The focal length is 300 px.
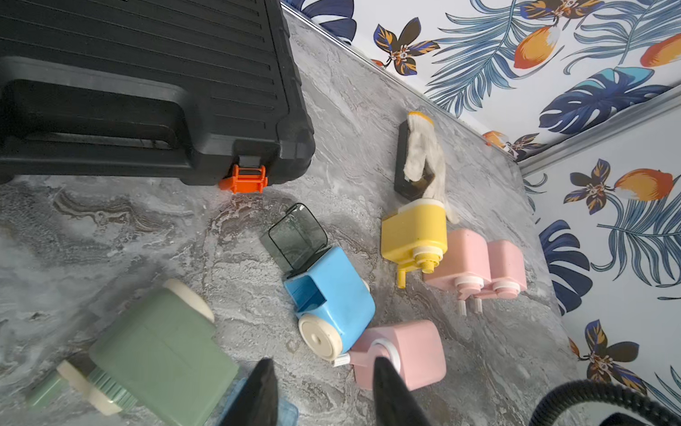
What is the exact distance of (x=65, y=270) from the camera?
220mm

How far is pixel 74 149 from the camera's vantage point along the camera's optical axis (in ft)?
0.679

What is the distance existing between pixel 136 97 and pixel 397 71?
1.766 ft

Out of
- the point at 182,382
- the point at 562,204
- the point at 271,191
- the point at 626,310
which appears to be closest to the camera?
the point at 182,382

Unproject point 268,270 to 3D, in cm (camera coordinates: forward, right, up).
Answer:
(31.7, -7.7, -5.6)

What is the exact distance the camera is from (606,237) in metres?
0.705

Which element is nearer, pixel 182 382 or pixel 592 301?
pixel 182 382

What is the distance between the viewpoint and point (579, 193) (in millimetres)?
769

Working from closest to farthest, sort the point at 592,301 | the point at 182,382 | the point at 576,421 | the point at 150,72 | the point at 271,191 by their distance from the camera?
1. the point at 182,382
2. the point at 150,72
3. the point at 271,191
4. the point at 576,421
5. the point at 592,301

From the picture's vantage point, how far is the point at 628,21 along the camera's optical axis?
0.542 metres

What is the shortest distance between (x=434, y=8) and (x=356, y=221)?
1.269 feet

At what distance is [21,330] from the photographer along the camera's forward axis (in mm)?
197

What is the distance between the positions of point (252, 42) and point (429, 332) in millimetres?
331

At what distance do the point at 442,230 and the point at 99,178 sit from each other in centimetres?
35.8

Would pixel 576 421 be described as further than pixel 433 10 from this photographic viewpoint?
Yes

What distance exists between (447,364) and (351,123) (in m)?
0.352

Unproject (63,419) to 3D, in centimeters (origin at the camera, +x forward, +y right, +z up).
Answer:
(19.6, -18.5, -12.9)

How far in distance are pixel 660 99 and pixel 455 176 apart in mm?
480

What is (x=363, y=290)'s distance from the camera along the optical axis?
1.017 feet

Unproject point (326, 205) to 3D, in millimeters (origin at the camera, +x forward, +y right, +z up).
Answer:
(393, -20, 9)

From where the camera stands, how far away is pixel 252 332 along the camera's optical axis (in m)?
0.288

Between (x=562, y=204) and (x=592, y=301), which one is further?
(x=562, y=204)

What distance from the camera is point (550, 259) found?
2.577 ft
